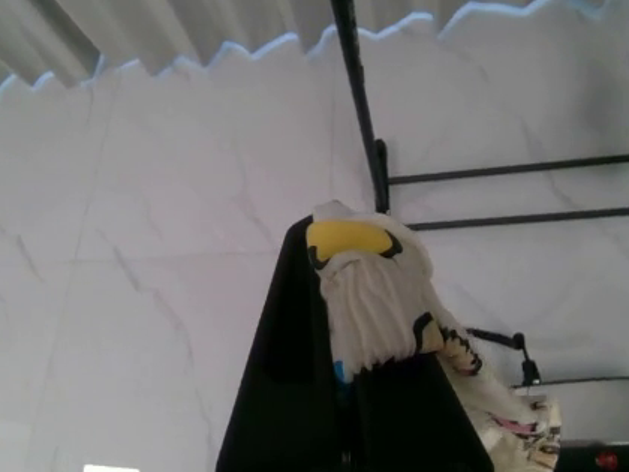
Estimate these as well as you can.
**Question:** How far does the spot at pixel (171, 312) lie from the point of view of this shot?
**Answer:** 129.2 centimetres

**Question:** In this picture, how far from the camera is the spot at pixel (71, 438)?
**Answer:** 118.4 centimetres

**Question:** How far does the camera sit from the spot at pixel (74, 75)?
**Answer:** 168.1 centimetres

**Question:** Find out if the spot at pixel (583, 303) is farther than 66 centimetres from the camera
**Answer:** yep

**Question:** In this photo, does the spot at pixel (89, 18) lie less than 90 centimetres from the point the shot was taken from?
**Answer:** nope

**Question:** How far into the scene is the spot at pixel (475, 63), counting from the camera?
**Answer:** 141.0 centimetres

